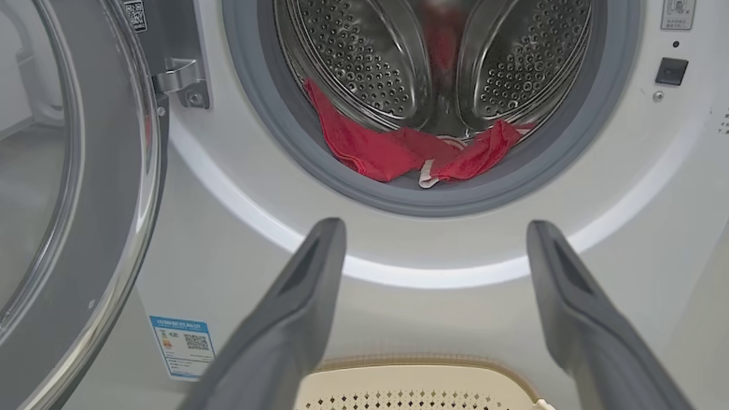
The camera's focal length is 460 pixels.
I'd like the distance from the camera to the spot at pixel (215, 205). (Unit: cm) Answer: Roughly 47.6cm from the viewpoint.
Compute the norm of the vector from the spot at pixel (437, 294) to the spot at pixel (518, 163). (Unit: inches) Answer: Just about 6.7in.
